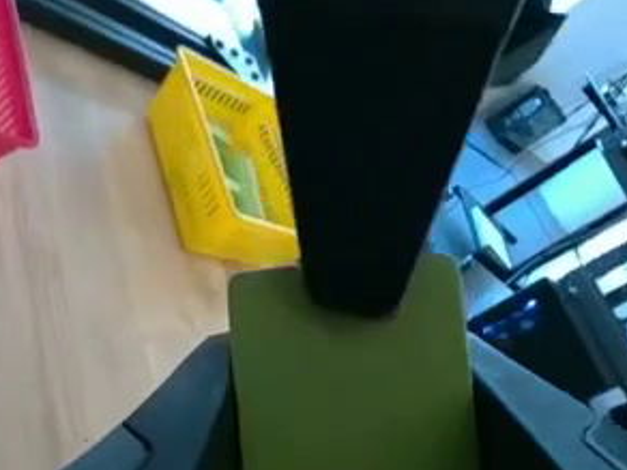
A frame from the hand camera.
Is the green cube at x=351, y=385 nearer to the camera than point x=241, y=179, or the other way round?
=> green cube at x=351, y=385
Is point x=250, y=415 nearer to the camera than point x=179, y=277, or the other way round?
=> point x=250, y=415
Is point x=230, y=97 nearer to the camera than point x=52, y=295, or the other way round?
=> point x=52, y=295
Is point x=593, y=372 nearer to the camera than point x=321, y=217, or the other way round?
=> point x=321, y=217
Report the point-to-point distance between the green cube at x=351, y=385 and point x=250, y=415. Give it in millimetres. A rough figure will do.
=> 13
